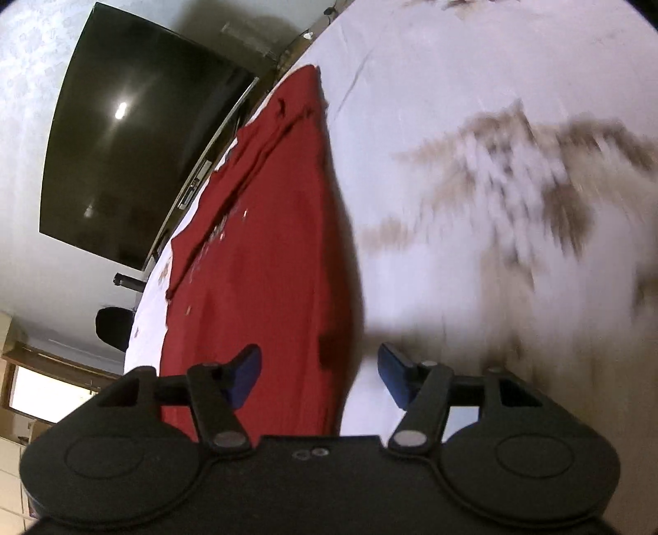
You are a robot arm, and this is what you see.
**How far is the point at (191,167) from me, looking through this camera? A rough figure will do.**
1077 mm

**How much distance separates the camera from the point at (411,462)? A rough figure will do.**
51 mm

**At what distance from the camera does the point at (208,111) appear? A rough figure will do.**
914 mm

